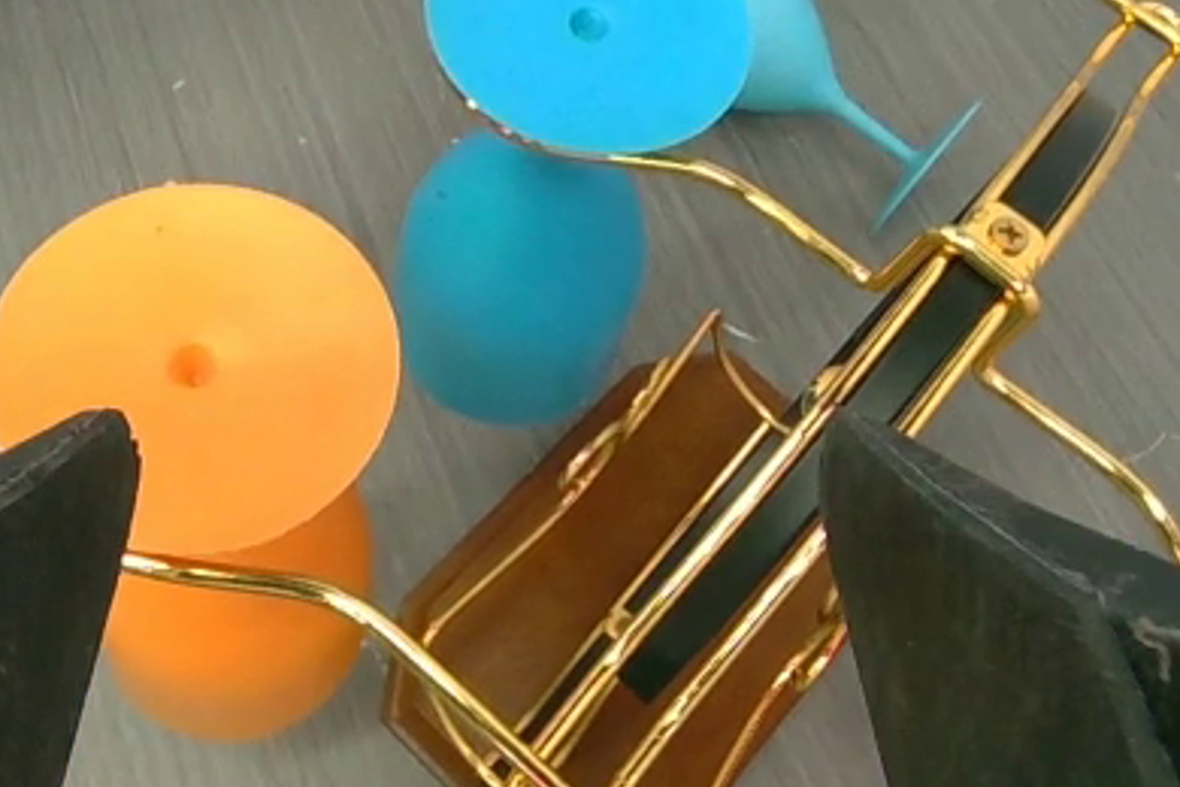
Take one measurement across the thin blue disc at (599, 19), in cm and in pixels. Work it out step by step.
Actual size ≈ 7.5 cm
Edges: (428, 19), (748, 19)
Size in the image = 748 − 428 = 320 px
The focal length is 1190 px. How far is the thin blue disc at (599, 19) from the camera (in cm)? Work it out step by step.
Depth = focal length × actual size / size in the image = 1190 × 7.5 / 320 = 27.9 cm
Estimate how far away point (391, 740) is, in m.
0.458
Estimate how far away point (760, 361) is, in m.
0.538
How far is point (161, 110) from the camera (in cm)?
57.4
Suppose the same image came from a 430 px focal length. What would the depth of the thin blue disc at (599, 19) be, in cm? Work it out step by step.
Depth = focal length × actual size / size in the image = 430 × 7.5 / 320 = 10.1 cm
